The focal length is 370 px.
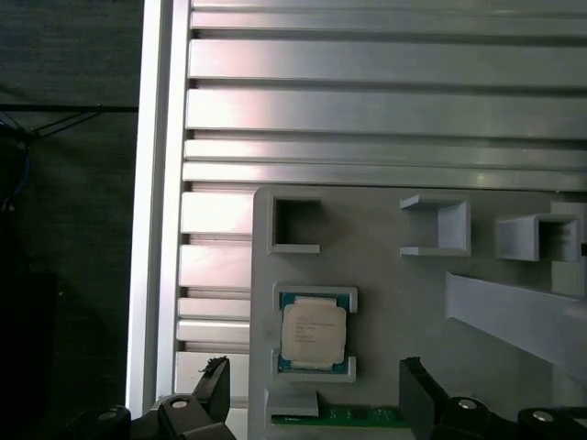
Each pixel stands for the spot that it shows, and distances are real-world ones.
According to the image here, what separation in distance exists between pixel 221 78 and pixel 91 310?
107.3 cm

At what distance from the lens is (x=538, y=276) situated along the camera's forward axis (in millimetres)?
262

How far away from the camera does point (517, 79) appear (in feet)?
0.896

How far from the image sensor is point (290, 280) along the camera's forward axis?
0.864 feet

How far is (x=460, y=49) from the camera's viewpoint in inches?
10.86

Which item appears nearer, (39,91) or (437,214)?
(437,214)

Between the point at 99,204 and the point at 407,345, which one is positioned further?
the point at 99,204

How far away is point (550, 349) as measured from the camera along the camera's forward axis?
0.512ft

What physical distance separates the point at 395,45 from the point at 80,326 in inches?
47.02

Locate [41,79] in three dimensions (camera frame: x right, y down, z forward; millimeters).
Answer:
(-814, -471, 1172)

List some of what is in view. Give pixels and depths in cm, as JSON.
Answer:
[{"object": "green memory stick", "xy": [339, 416], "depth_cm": 24.1}, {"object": "ribbed metal table", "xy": [367, 111], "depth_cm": 27.5}]

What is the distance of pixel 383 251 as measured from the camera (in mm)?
263

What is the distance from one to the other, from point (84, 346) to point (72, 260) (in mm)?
267

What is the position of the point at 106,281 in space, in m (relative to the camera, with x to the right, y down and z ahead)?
(-0.570, 0.179, 1.116)

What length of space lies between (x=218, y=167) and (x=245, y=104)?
5.3 cm

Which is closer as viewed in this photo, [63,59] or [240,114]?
[240,114]

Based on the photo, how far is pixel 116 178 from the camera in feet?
3.744

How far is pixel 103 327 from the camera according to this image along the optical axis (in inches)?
43.56
